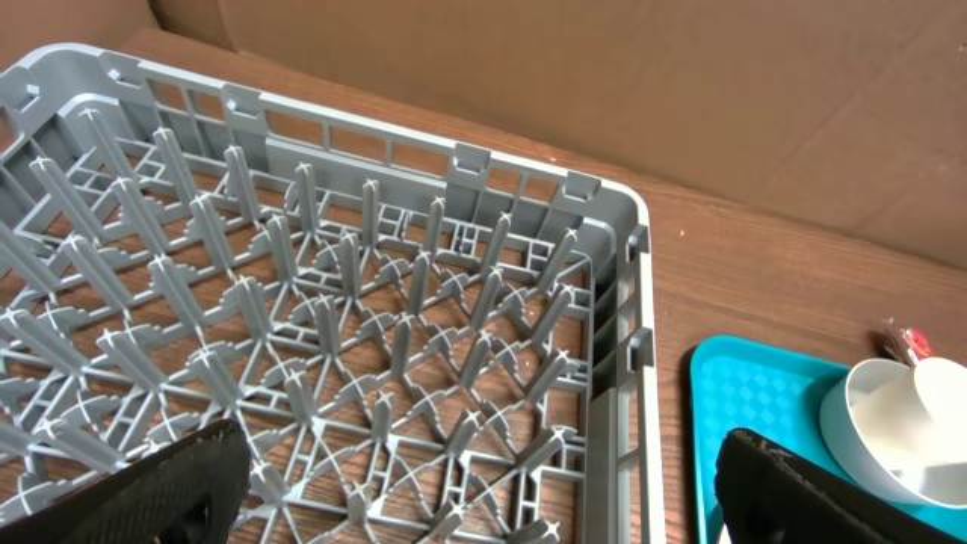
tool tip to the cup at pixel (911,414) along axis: 213 mm
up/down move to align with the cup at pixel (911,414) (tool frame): down 186 mm
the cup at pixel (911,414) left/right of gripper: right
